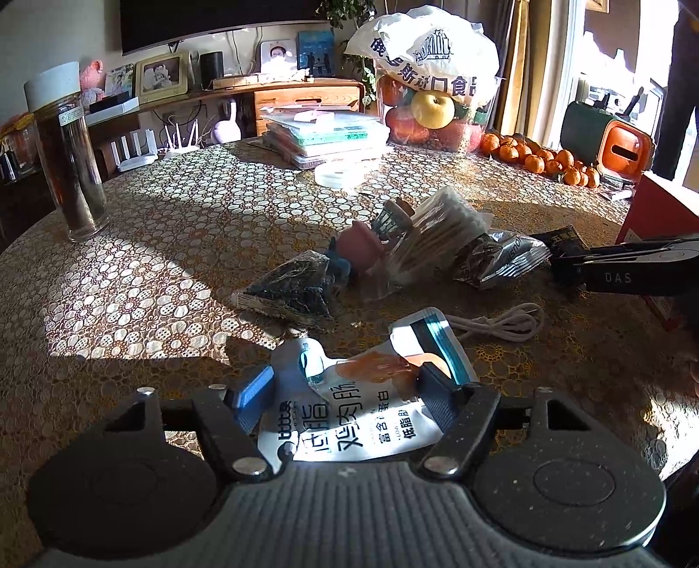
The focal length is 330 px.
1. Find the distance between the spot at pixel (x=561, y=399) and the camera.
Estimated at 3.1 inches.
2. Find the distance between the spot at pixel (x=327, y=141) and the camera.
Estimated at 15.7 inches.
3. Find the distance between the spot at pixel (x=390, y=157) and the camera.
Estimated at 17.9 inches.
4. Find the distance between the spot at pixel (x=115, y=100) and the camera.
Estimated at 45.5 inches.
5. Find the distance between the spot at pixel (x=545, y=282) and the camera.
Estimated at 9.6 inches.
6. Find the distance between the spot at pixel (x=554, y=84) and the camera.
Estimated at 44.3 inches.
